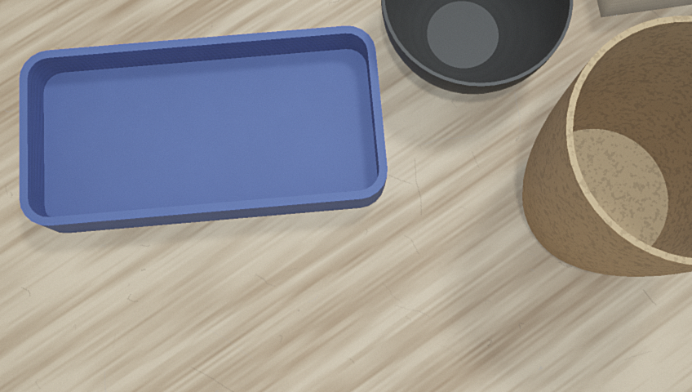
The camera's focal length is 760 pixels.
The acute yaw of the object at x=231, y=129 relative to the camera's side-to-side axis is 5°.
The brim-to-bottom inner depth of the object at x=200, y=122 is 19 mm.
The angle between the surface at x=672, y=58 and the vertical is 2°.
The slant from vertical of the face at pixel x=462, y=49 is 90°.
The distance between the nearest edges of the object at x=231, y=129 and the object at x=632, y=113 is 59 mm.
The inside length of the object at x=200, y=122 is 153 mm.
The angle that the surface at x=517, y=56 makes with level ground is 47°.
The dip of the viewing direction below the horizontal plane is 79°.
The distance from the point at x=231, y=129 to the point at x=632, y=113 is 180 mm.
